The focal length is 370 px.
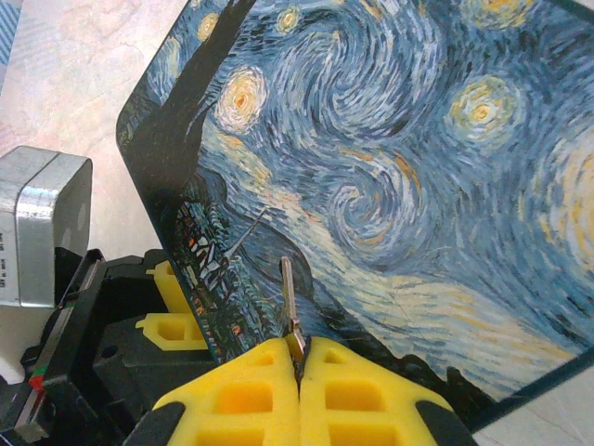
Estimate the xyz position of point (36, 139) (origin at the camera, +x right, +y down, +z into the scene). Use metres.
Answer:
(-0.295, -0.097, 0.416)

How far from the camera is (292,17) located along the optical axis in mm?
112

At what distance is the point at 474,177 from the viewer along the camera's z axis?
0.08m

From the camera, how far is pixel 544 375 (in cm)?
6.7

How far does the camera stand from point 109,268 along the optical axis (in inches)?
6.50

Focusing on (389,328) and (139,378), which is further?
(139,378)

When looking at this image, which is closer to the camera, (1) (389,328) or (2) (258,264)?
(1) (389,328)

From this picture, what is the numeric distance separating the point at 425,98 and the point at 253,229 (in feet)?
0.19

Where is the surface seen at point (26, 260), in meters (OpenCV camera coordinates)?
(-0.079, 0.011, 0.108)

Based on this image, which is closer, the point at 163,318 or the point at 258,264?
the point at 258,264

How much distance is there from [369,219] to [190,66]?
9.7 centimetres

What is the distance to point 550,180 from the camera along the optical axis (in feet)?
0.22

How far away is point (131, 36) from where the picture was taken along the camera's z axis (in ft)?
1.05

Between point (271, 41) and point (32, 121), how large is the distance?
43.9 cm

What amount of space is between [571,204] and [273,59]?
89mm

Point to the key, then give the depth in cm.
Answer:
(289, 297), 9.4 cm

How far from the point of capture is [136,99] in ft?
0.52

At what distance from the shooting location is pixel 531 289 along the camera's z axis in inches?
2.75
